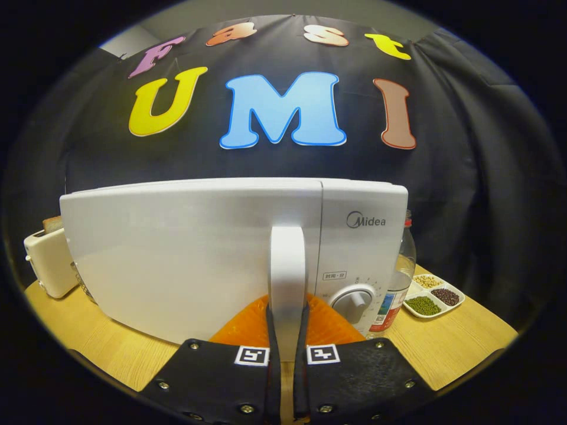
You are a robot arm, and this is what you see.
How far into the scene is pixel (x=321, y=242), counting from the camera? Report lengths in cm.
13.4 cm

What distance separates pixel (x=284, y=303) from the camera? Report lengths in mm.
108 mm

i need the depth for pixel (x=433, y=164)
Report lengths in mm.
470 mm

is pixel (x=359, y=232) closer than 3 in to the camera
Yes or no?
no

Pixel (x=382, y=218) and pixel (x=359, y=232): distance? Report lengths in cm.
2.1 cm

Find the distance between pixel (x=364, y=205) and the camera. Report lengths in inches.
4.9 in

